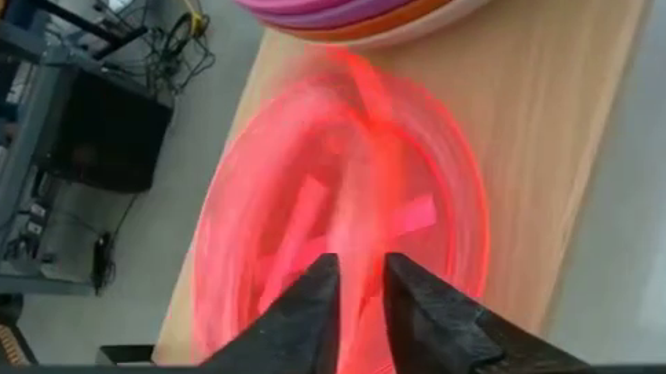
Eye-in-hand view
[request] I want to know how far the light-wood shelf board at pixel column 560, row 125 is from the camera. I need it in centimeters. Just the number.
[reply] 15.1
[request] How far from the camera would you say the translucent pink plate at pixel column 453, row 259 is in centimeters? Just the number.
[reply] 15.8
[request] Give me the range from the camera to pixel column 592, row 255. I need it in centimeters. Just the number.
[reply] 26.3
